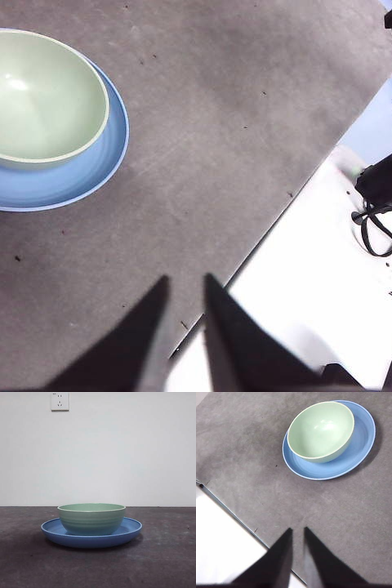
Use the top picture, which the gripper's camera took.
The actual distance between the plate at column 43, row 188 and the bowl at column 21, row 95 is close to 10.3 centimetres.
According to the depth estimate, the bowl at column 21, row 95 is 36.5 centimetres from the camera.
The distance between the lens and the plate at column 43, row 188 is 33.3 centimetres.
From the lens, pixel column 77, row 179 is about 34.8 centimetres away.
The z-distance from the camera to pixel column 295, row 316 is 40.1 centimetres.
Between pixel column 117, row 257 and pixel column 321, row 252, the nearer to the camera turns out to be pixel column 117, row 257.
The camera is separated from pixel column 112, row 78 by 43.1 centimetres.
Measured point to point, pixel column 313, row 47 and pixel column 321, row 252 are 37.6 centimetres apart.
